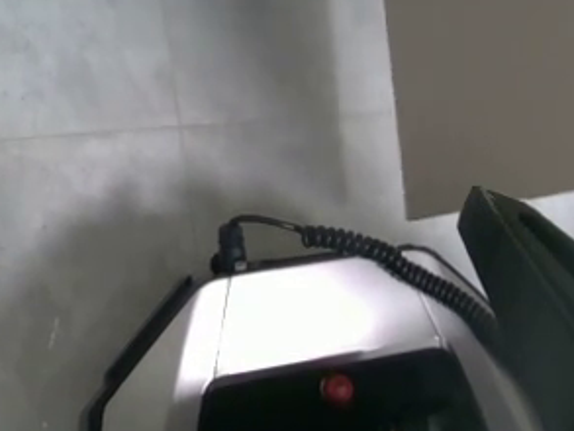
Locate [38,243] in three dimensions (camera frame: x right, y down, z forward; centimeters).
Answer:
(-30.3, 3.4, 74.3)

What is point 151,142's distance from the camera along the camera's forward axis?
81.0 cm

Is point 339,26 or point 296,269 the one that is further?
point 339,26

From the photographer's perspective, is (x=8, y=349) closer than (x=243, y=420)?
No

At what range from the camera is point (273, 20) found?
0.890 meters

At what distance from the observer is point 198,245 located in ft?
2.678

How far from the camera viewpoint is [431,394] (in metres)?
0.640

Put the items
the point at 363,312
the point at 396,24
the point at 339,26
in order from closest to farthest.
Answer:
1. the point at 363,312
2. the point at 396,24
3. the point at 339,26

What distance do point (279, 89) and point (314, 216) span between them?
17.8 centimetres

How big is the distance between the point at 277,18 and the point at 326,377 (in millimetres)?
512

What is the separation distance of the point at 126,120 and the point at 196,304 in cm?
34.4

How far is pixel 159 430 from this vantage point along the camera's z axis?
1.733ft

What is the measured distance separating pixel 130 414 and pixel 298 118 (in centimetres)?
49.1

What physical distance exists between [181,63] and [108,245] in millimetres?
257

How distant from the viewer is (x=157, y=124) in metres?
0.815

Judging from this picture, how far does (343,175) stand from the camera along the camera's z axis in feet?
2.979

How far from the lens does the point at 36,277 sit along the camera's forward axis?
0.738 metres

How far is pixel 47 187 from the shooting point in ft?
2.476

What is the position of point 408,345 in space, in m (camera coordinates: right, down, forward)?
(0.113, 0.125, 0.639)

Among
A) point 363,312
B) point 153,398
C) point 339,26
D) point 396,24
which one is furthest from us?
point 339,26

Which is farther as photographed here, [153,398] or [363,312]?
[363,312]

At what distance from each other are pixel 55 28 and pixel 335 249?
45.6 centimetres

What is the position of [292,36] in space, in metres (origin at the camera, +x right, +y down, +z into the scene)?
(0.003, -0.244, 0.898)
